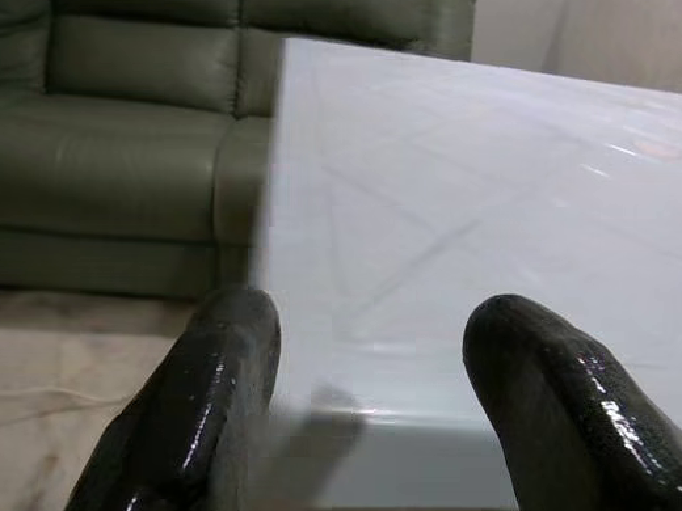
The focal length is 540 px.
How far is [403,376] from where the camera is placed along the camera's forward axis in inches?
7.18

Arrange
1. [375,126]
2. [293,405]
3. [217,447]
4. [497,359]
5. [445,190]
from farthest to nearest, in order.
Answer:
1. [375,126]
2. [445,190]
3. [293,405]
4. [497,359]
5. [217,447]

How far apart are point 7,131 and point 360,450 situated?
3.423 feet

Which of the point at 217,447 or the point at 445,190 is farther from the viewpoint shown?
the point at 445,190

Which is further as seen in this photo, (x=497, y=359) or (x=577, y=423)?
(x=497, y=359)

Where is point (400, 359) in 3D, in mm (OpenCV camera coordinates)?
(21, 38, 191)

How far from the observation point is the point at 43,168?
0.927 meters

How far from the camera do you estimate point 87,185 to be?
0.942 m

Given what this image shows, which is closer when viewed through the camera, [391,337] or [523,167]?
[391,337]

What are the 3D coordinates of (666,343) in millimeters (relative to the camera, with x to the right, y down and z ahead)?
(145, 40, 234)

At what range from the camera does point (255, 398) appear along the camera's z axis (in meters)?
0.077

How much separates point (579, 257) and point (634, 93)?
0.680 meters

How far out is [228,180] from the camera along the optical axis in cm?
99.1

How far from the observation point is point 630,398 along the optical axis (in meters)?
0.066

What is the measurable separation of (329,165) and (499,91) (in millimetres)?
462

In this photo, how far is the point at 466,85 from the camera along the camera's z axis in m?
0.718

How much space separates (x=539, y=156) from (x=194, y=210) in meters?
0.691

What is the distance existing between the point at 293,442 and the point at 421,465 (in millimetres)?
44

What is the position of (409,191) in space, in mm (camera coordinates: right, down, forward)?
(44, -41, 345)

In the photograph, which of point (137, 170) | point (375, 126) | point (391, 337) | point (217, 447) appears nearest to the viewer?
point (217, 447)

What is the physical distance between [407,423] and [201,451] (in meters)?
0.118

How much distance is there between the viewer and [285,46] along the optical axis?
690 millimetres

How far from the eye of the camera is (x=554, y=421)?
70 millimetres
